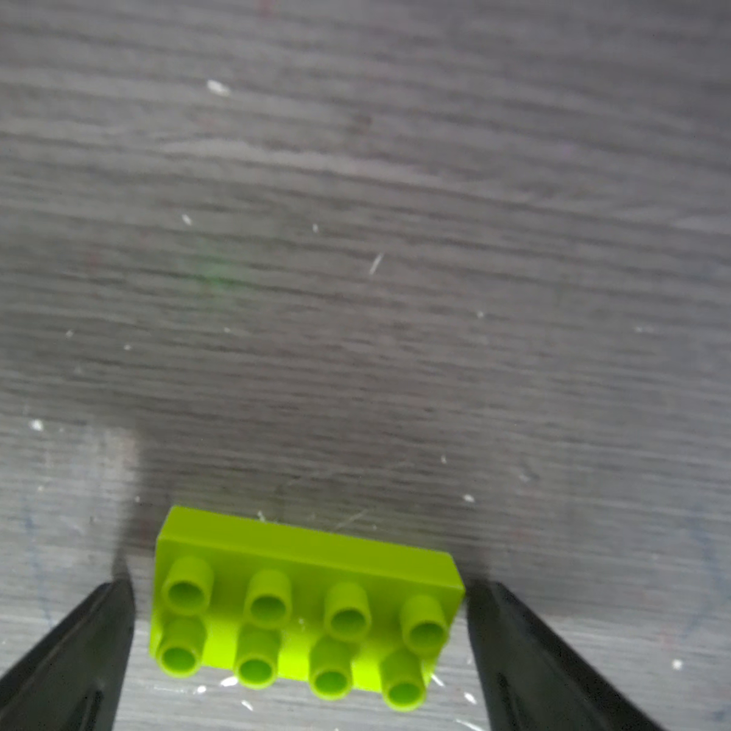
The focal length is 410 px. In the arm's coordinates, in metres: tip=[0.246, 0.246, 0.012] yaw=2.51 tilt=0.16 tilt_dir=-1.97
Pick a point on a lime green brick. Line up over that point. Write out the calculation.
Lime green brick: pixel (306, 624)
Where the gripper would land: (317, 601)
Error right in the image: about -0.001 m
Error up in the image: about 0.005 m, ignoring height (the point only appears below the landing spot because of the viewpoint)
Image right, in the arm's axes = (cos(yaw), sin(yaw)) = (cos(2.51), sin(2.51)) = (-0.807, 0.590)
Image up, in the arm's axes = (-sin(yaw), cos(yaw)) = (-0.590, -0.807)
Move = error right * image right + error up * image up = -0.001 * (-0.807, 0.590) + 0.005 * (-0.590, -0.807) = (-0.002, -0.005) m
Goal = tip + move = (0.246, 0.246) + (-0.002, -0.005) = (0.244, 0.241) m
Length of the move = sqrt((-0.002)^2 + (-0.005)^2) = 0.005 m
Lined up before the move (within 0.02 m)? 0.005 < 0.02, so yes
